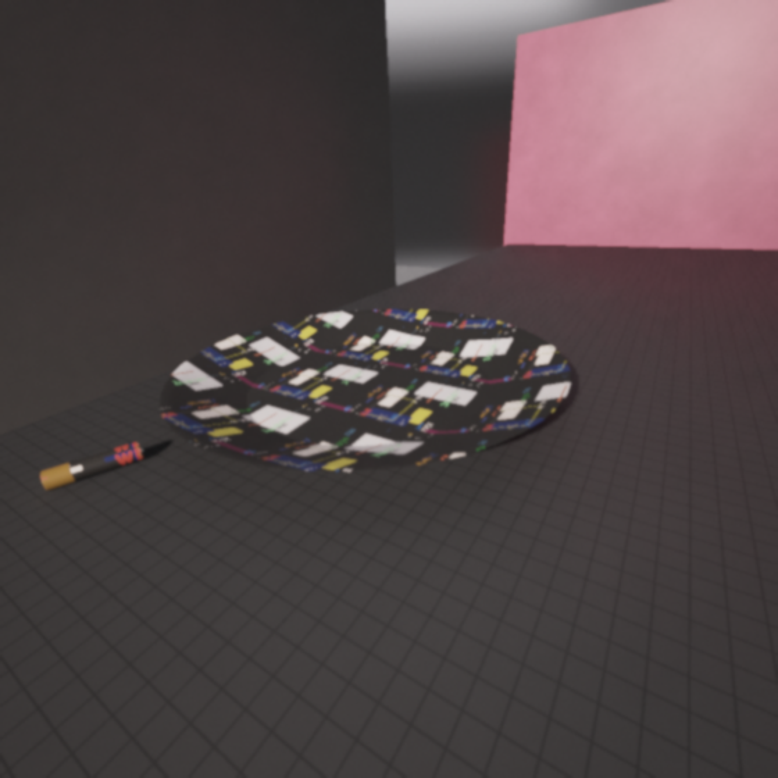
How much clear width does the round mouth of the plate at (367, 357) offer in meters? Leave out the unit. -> 0.27
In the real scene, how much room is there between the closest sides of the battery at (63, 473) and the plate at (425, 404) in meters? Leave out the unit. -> 0.02
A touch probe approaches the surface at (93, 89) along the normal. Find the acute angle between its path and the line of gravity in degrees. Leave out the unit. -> 90
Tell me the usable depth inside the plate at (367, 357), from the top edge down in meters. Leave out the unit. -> 0.02
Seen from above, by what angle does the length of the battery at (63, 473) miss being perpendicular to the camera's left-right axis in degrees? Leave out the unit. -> 56
